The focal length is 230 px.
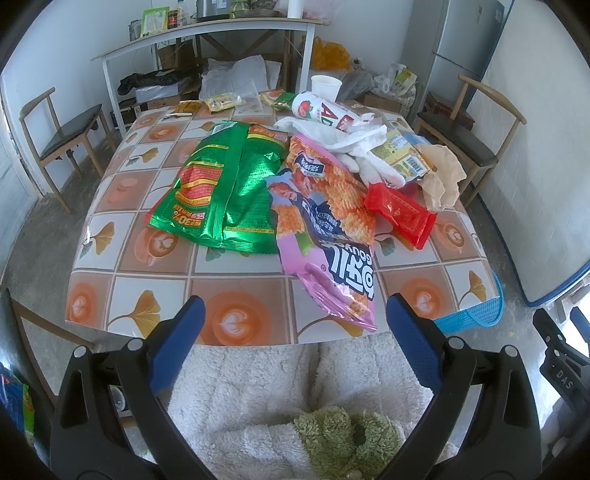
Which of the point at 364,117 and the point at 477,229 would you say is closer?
the point at 364,117

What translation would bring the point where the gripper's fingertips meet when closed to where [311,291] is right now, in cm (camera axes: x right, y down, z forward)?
(1.0, 0.2, 1.2)

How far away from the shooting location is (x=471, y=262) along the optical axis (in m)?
0.258

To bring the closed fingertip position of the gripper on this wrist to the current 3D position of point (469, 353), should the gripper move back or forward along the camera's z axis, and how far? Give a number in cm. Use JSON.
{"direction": "back", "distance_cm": 7.6}

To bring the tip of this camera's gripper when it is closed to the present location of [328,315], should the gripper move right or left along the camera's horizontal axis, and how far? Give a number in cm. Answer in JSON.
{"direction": "right", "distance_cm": 3.1}

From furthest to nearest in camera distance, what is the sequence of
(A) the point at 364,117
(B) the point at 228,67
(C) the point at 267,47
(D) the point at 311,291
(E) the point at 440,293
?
(C) the point at 267,47 → (B) the point at 228,67 → (A) the point at 364,117 → (E) the point at 440,293 → (D) the point at 311,291

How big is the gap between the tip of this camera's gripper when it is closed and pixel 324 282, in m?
0.027

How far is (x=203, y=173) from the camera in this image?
25.9 cm

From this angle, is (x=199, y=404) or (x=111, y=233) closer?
(x=199, y=404)

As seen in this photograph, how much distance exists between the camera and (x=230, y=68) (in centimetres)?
115.0

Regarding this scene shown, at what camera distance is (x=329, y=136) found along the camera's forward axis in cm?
28.7

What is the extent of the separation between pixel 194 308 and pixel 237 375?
13.3cm

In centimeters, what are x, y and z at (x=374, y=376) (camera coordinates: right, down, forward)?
(8.4, 15.0, 19.8)

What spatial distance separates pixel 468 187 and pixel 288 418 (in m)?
1.693

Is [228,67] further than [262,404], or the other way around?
[228,67]

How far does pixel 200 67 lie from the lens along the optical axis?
1127mm

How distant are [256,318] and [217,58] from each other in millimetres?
2041

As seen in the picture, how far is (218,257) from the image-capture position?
0.752 ft

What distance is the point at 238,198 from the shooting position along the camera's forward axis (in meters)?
0.244

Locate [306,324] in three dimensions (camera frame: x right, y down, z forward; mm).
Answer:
(9, 81, 196)

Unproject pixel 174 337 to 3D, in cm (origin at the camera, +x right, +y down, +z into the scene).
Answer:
(-4.8, 4.1, 7.4)

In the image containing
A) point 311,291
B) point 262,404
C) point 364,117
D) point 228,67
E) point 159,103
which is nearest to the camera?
point 311,291

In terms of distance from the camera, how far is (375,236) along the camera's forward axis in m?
0.271

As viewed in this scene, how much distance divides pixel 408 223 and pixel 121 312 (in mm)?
346

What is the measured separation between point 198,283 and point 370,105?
1.588 metres

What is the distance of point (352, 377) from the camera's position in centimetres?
20.8

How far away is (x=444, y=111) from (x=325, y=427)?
5.147 ft
